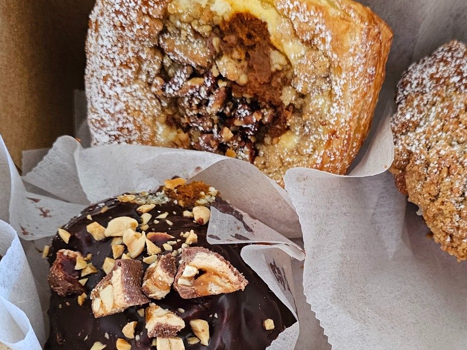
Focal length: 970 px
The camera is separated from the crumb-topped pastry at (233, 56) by 35 centimeters.
